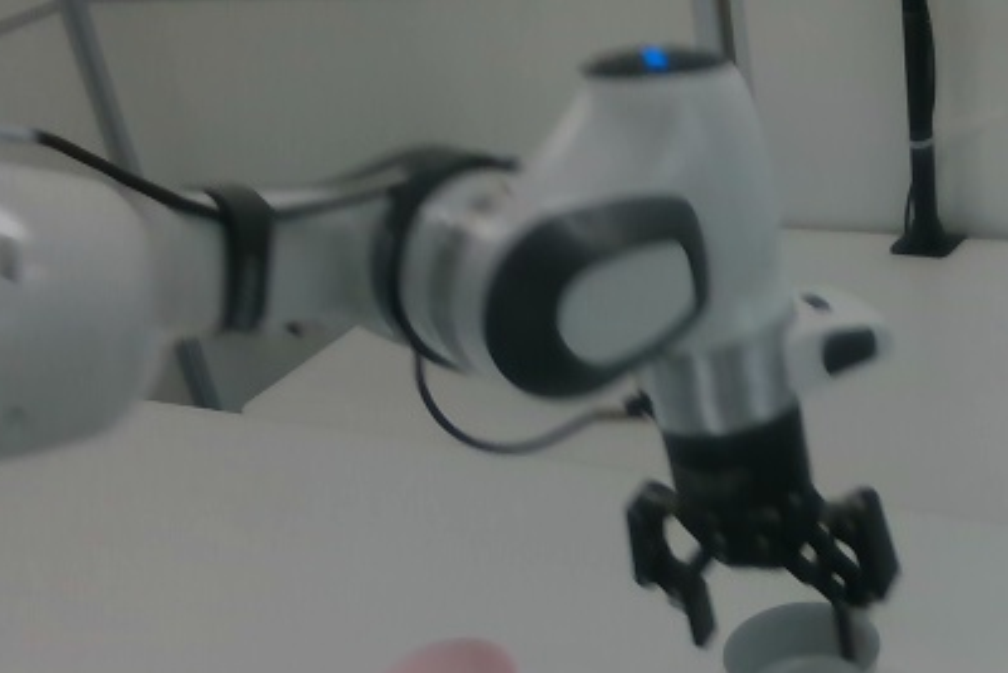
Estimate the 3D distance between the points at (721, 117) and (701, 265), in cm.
6.6
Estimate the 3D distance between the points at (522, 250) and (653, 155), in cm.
7.7
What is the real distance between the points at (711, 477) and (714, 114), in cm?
18.5
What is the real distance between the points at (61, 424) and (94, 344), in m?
0.031
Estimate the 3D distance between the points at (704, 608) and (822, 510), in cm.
11.8
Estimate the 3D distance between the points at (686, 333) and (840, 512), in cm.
14.0
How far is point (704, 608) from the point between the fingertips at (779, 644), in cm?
4.9
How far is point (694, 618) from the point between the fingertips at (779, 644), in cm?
5.2
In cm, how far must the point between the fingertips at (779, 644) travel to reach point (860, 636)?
5.6
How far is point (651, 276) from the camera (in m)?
0.664
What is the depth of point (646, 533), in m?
0.853
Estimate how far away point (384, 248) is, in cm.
69.8
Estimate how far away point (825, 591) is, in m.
0.830
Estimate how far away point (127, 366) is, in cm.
54.1
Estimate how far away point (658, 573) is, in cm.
87.5
